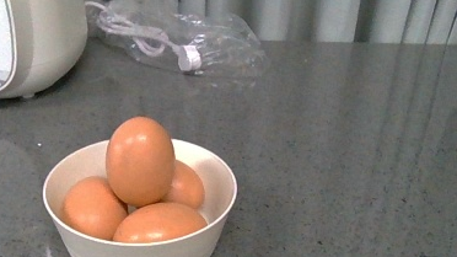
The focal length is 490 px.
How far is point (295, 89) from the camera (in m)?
0.561
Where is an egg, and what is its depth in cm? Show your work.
Pixel: (140, 151)
Opposite edges: (140, 117), (140, 207)
Size in pixels = 207 - 117 = 90 px
Actual size ≈ 5.4 cm
Depth = focal length × actual size / size in pixels = 490 × 5.4 / 90 = 29.4 cm
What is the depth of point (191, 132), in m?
0.468
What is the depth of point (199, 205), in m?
0.326
